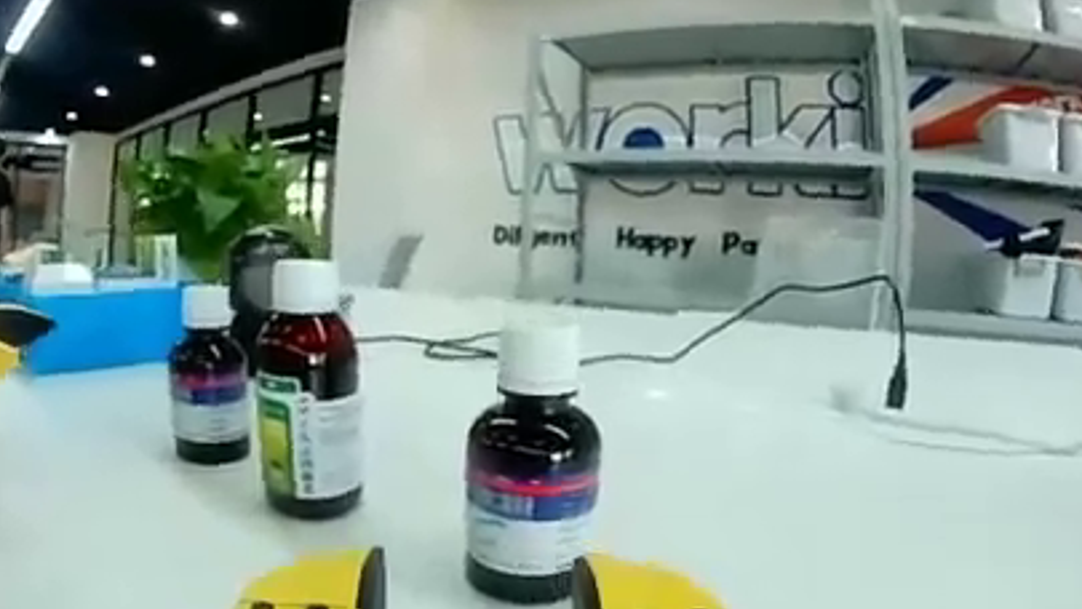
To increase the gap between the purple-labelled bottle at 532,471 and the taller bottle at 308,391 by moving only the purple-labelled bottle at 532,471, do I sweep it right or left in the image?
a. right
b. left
a. right
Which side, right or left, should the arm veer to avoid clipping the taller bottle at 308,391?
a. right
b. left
a. right
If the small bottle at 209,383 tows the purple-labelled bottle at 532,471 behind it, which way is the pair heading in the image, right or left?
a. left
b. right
a. left
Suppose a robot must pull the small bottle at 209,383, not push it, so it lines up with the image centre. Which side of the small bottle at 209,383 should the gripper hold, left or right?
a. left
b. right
b. right
